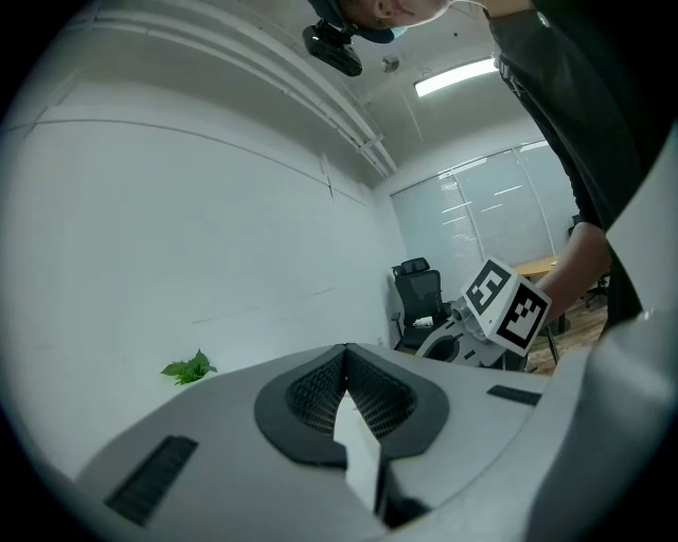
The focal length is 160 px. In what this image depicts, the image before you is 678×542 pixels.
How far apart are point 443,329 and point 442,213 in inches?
99.39

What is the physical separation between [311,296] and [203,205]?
2.733 feet

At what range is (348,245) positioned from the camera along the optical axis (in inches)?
63.06

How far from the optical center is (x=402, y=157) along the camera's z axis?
2308 mm

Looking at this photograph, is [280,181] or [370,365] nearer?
[370,365]

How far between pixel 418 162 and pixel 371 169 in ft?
2.807

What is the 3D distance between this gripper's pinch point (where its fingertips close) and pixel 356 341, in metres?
1.365

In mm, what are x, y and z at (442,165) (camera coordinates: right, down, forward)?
(1551, -1641, 1984)

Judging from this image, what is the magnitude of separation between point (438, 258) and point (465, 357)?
8.095 ft

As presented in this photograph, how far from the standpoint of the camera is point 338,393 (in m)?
0.093

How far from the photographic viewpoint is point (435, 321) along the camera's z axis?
1.610 metres

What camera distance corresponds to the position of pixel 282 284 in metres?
0.913

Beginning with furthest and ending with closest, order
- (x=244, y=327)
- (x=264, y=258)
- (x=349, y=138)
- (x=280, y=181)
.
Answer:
(x=349, y=138) > (x=280, y=181) > (x=264, y=258) > (x=244, y=327)

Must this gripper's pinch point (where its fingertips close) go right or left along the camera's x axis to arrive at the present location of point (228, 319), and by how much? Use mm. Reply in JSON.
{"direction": "left", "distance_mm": 535}

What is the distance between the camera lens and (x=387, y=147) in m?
2.413

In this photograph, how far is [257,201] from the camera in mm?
889

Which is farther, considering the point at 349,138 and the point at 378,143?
the point at 378,143

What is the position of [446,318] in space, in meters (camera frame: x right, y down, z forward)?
(1.159, 0.527, 1.564)

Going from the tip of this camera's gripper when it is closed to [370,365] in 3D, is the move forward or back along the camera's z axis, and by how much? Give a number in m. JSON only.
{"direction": "back", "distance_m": 0.029}

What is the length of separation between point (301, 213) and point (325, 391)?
1249 millimetres

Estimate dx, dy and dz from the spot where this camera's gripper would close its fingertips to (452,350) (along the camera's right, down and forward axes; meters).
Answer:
(0.133, 0.049, 0.058)

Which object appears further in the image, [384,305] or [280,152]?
[384,305]

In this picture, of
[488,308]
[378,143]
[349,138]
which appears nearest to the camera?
[488,308]

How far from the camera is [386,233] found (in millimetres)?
2601

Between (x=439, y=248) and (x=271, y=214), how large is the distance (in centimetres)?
227.3

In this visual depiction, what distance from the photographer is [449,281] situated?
213.1 cm

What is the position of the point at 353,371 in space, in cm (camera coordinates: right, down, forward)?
(0.7, 6.6, 9.5)
